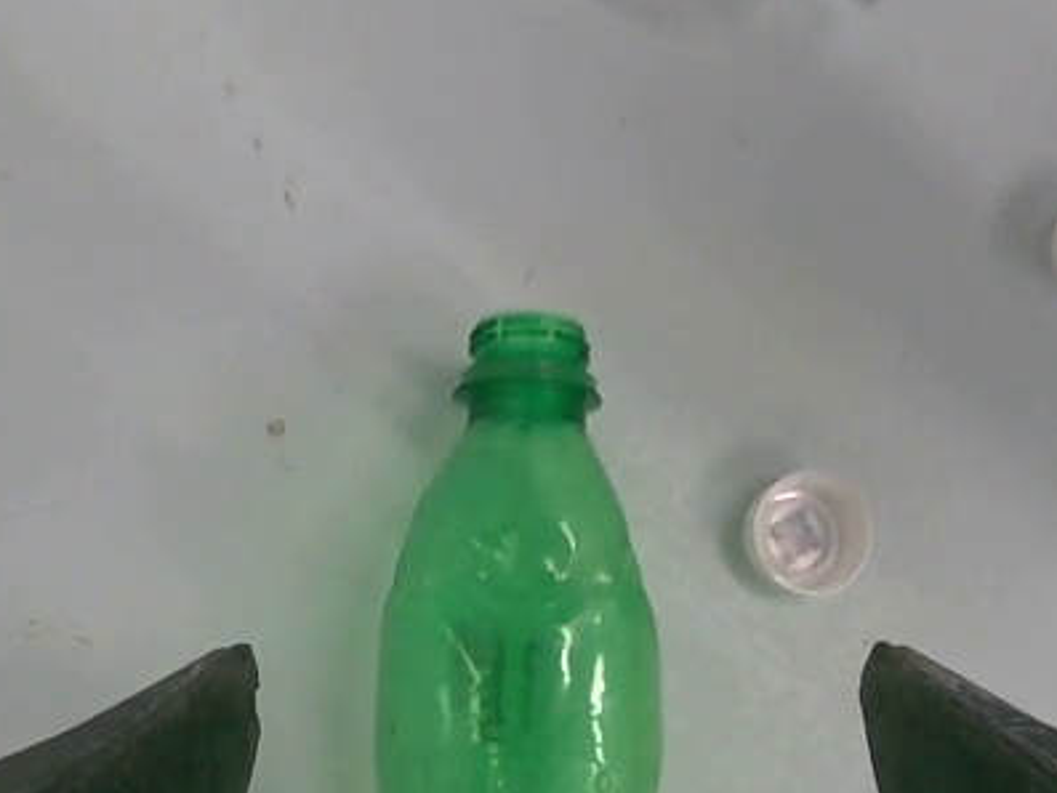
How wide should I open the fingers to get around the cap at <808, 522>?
0.032 m
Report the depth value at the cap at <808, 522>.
0.265 m
